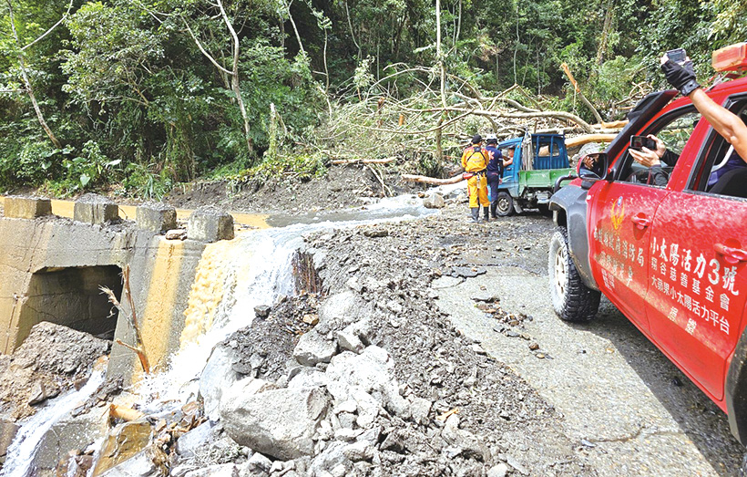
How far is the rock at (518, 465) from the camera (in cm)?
244.1
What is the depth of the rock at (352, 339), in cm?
391.8
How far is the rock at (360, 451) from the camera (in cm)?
252.3
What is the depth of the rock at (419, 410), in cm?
290.3
